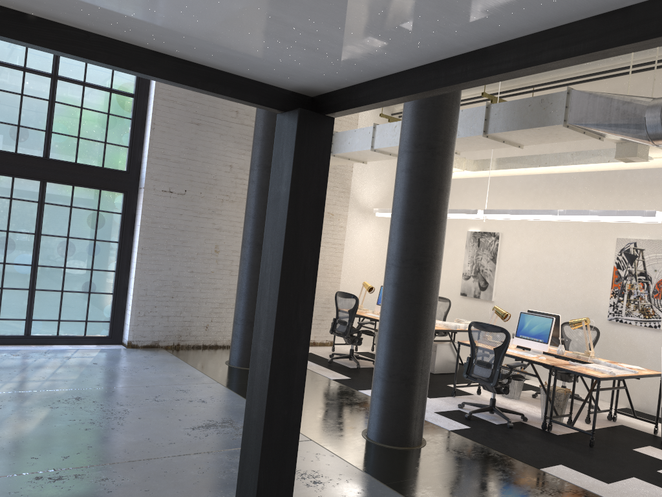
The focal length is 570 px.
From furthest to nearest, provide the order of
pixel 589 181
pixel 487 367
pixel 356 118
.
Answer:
pixel 356 118 → pixel 589 181 → pixel 487 367

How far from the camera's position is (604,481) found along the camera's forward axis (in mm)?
4898

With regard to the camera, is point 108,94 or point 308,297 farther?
point 108,94

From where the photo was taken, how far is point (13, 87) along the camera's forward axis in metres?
7.42

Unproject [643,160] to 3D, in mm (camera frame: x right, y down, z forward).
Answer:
(3134, -967, 5747)

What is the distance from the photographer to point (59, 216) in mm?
7837

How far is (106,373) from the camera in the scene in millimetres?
6635

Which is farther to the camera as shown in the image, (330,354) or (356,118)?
(356,118)

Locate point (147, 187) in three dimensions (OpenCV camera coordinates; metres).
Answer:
(-2.62, -0.99, 8.17)

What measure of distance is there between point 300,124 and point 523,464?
4231 millimetres

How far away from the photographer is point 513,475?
4805mm

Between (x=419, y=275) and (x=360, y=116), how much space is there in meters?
5.72

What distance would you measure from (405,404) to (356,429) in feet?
2.22

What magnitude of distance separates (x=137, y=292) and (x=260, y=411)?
6.60m

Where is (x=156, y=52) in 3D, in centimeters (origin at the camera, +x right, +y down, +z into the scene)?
(-57, -67, 187)

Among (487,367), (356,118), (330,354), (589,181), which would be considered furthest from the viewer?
(356,118)

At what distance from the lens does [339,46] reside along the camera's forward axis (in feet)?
5.40

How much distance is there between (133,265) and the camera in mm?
8243

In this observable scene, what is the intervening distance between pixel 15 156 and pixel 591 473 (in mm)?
7533

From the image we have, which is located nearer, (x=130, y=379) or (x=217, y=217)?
(x=130, y=379)

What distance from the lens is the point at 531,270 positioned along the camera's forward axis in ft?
30.6

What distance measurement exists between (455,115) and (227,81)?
11.9 ft

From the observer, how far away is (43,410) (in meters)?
5.12
